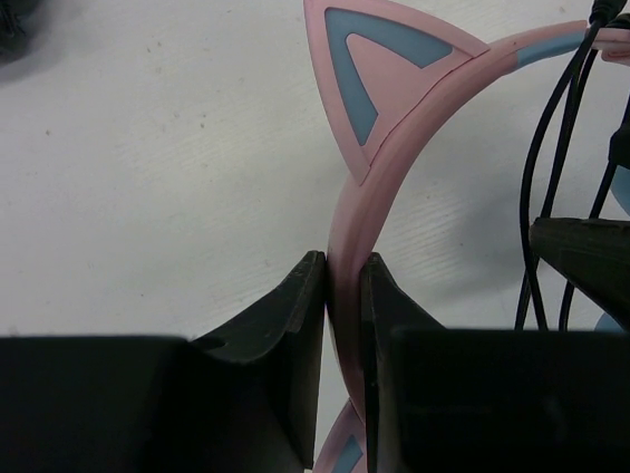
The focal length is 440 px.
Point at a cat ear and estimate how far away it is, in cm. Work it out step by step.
Pixel: (380, 51)
Edges: (304, 1), (415, 106)
Size in pixels = √((415 - 304)² + (106 - 1)²) = 153 px
Actual size ≈ 3.9 cm
Depth = focal length · actual size / size in pixels = 440 · 3.9 / 153 = 11.2 cm
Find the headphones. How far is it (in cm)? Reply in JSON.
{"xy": [395, 68], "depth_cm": 11.8}
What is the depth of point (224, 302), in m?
0.306
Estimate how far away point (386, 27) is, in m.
0.115
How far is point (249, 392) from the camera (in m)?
0.051
